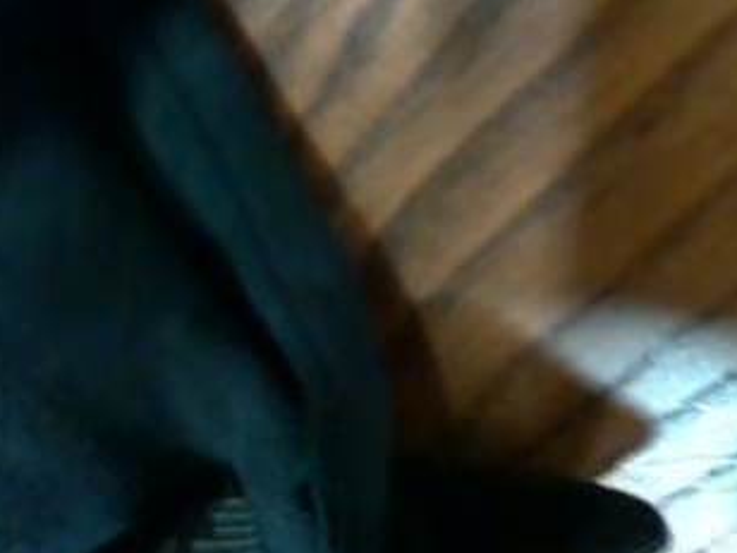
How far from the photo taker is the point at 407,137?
8.0 cm

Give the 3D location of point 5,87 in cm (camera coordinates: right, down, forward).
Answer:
(-3.5, -1.9, 8.3)

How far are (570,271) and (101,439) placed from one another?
6.0cm

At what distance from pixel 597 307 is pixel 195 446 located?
0.051m

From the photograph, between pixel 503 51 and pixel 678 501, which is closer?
pixel 503 51

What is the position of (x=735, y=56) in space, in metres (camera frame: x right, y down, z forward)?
(0.034, -0.020, 0.066)

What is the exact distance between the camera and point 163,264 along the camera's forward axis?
90 millimetres

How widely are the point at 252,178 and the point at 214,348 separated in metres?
0.022

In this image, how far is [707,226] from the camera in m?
0.076

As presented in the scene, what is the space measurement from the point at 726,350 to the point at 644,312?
1.1 cm

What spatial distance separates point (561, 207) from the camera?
79mm

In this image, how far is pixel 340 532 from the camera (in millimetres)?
95

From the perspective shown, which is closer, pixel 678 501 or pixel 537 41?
pixel 537 41

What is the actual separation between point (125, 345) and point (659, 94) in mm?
65

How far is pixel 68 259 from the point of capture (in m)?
0.091

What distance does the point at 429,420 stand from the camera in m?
0.099

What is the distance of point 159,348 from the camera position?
94 mm

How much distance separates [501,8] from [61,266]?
5.5cm

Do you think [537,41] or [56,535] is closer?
[537,41]

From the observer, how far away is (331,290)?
8.7 cm

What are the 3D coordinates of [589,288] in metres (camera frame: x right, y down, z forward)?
(0.024, 0.001, 0.083)
